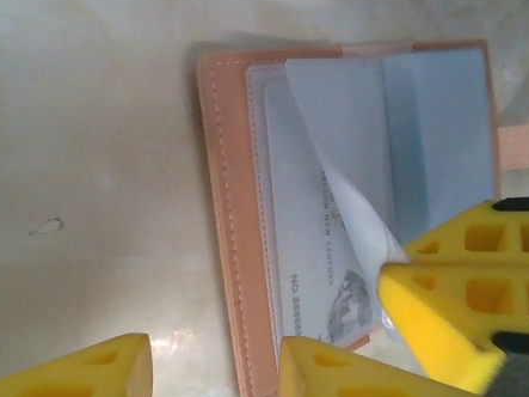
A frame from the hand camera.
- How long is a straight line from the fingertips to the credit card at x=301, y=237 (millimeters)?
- My estimate: 64 millimeters.
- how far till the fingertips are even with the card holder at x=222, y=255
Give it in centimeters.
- 4.5 centimeters in the pointing direction.
